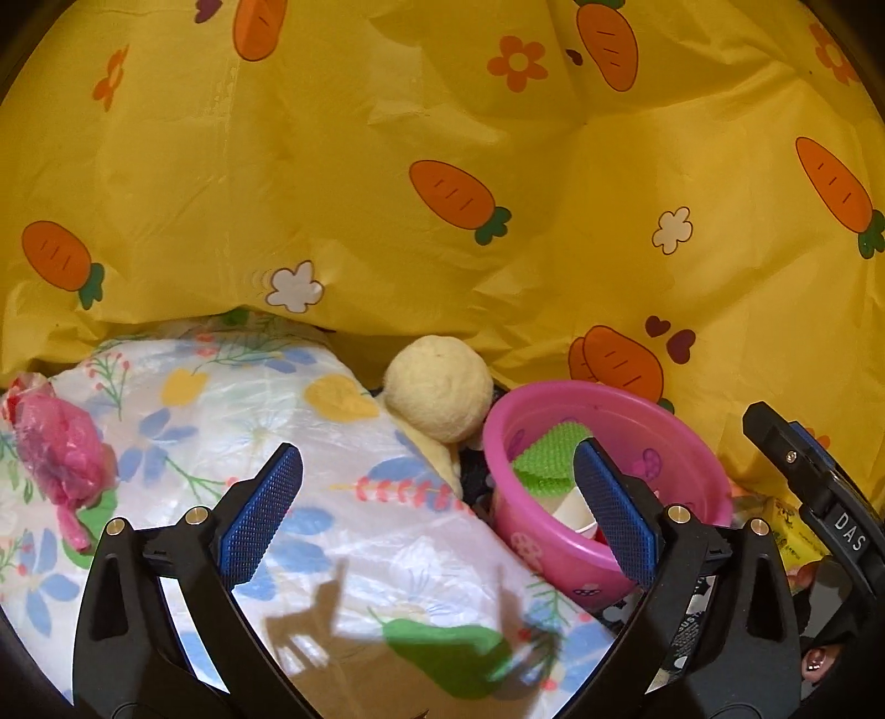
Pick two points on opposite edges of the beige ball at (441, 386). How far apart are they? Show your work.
Actual size ~ 12.4 cm
Edge pixels: (412, 426), (470, 348)
Apparent size = sqrt((470 - 412)**2 + (426 - 348)**2) = 97 px
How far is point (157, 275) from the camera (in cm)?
26.1
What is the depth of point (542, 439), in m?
0.299
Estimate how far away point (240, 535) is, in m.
0.064
